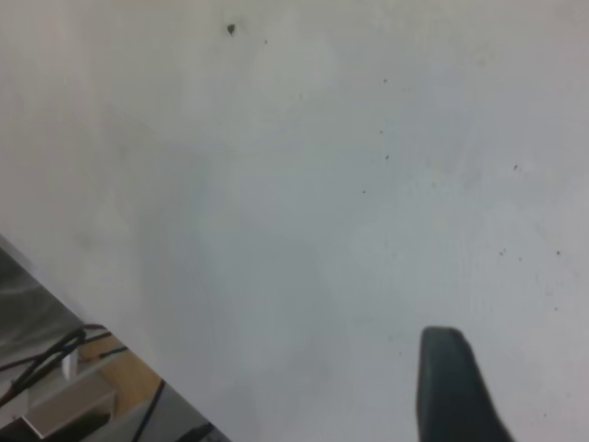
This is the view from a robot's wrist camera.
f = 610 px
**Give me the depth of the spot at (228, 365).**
34.8 centimeters

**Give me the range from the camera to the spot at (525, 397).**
23.4 centimeters

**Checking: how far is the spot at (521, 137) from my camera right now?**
20.3 centimeters

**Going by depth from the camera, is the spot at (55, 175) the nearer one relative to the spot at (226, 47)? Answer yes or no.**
no

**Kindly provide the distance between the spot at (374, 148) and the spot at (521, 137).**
5.7 centimeters

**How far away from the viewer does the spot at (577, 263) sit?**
20.5 centimeters

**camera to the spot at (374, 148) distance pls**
23.9 centimeters

